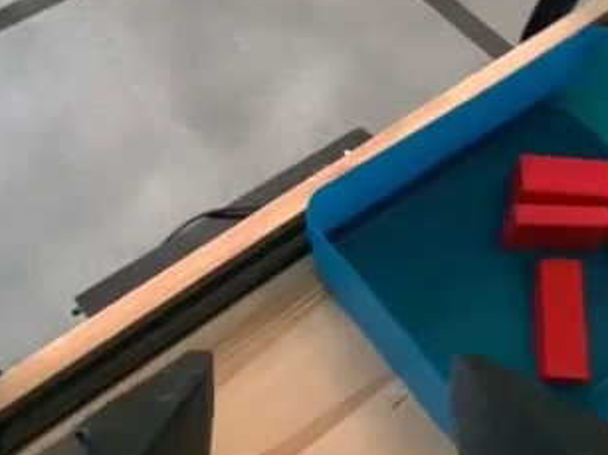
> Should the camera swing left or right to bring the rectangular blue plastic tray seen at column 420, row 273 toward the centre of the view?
right
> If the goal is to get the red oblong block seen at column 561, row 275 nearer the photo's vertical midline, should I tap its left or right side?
right
